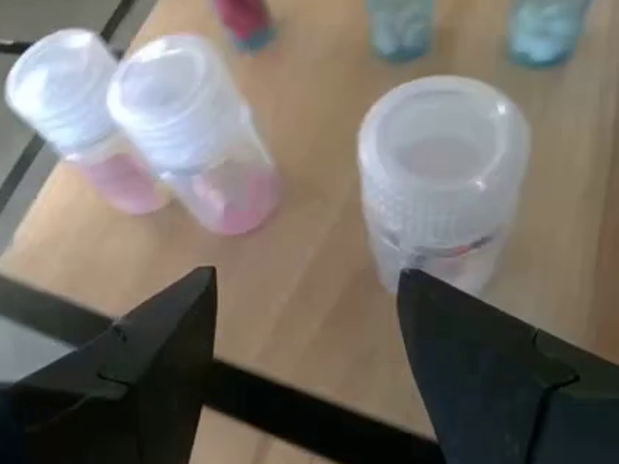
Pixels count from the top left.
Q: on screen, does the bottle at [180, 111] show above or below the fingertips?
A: above
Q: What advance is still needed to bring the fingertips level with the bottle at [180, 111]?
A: roughly 2.1 centimeters
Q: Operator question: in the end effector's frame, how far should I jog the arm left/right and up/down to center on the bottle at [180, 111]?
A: left by 3.3 centimeters, then up by 3.8 centimeters
